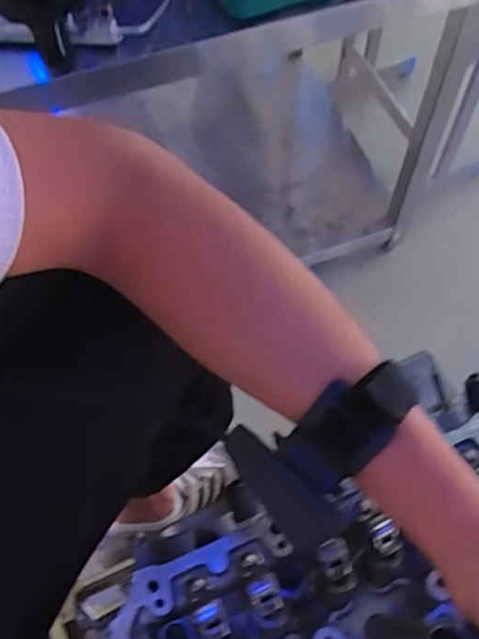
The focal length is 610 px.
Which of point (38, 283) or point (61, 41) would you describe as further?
point (61, 41)

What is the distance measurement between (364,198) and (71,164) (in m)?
1.520

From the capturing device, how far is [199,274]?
28.7 centimetres

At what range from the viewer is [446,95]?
4.738 ft

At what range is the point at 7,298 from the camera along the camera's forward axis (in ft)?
1.302

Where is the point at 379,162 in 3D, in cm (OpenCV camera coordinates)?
(42.6, -44.6, 190.5)

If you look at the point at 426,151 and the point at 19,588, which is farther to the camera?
the point at 426,151

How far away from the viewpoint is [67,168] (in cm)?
28.5

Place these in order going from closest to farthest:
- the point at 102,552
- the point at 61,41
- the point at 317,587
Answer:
1. the point at 317,587
2. the point at 102,552
3. the point at 61,41

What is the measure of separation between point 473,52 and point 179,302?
52.67 inches

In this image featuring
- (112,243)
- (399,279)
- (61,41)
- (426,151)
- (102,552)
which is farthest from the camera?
(399,279)

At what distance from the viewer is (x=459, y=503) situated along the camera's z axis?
24.6cm

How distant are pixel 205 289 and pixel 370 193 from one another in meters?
1.517

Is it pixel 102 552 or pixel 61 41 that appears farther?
pixel 61 41

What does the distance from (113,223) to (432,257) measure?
1736mm

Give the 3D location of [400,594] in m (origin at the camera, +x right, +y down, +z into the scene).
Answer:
(0.117, 0.201, 0.408)

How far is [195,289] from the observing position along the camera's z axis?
291 mm

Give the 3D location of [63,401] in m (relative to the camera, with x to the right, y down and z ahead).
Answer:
(-0.116, 0.058, 0.407)

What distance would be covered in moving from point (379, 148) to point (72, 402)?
5.517 ft

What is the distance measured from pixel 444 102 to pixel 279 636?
1359 millimetres

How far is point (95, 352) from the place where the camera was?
1.352 ft

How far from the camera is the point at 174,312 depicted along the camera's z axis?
302 mm

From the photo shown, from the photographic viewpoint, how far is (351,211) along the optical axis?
5.623 ft
